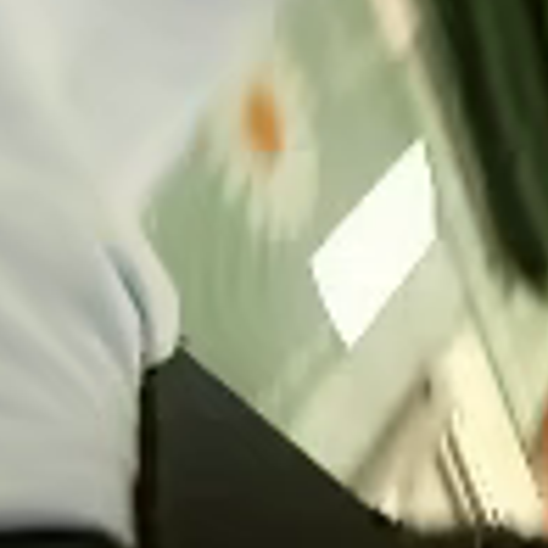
Is it the case that the surface at (427,243) is closer to the camera than the surface at (260,271)?
1) Yes 2) No
-> 2
Give me the range from the camera to the surface at (478,427).
1) 88.6 cm 2) 19.4 cm 3) 41.4 cm
-> 1
For the surface at (220,220) and the surface at (360,237), whose distance to the camera is larger?
1) the surface at (360,237) 2) the surface at (220,220)
-> 1
How far does the surface at (511,226) lie from the point of view of this shot?
1) 97.5 cm 2) 233.5 cm 3) 150.9 cm 4) 63.0 cm
-> 1
